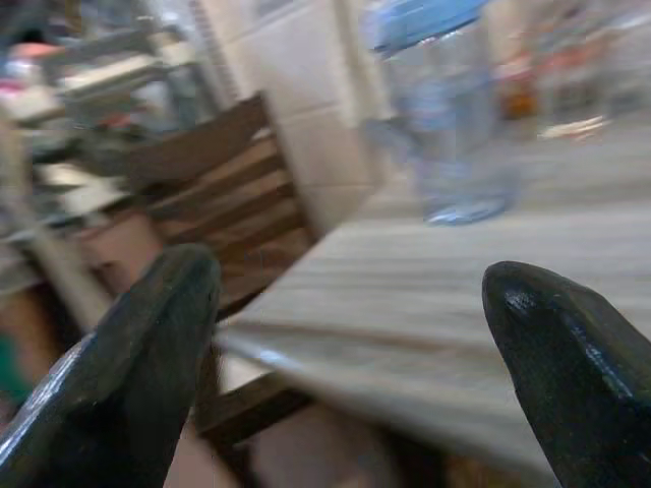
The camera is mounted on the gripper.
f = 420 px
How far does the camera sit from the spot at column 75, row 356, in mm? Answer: About 61 millimeters
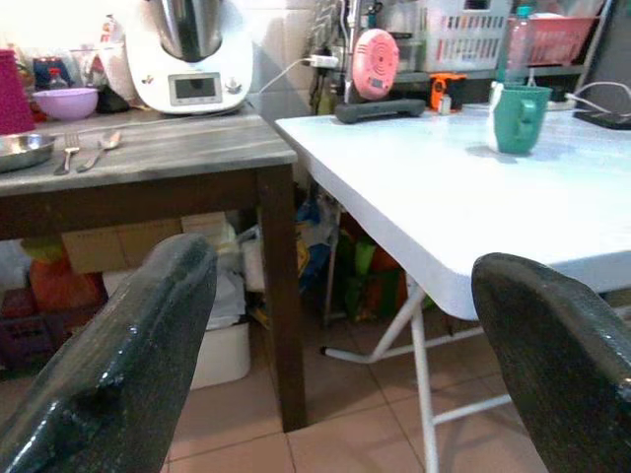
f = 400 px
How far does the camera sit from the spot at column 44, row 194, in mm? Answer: About 583 millimeters
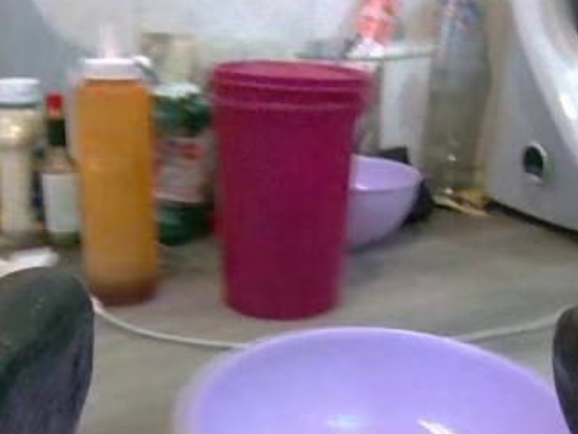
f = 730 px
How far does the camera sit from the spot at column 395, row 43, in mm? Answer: About 736 millimeters
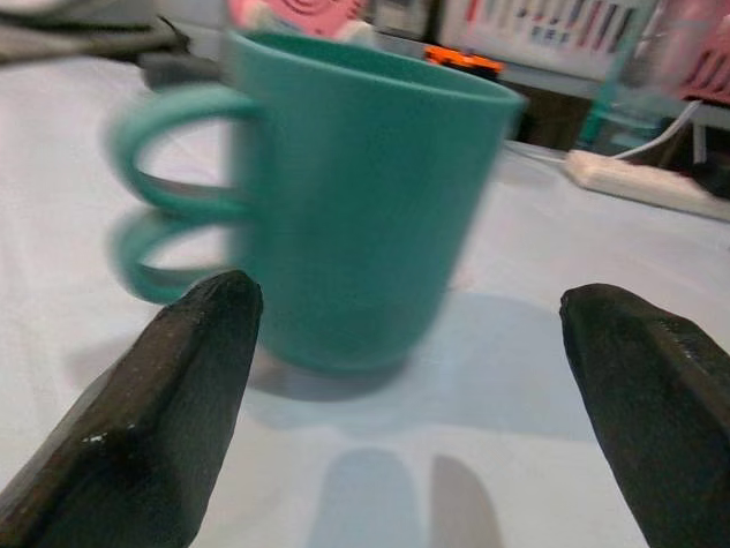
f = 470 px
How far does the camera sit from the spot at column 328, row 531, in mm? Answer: About 111 millimeters
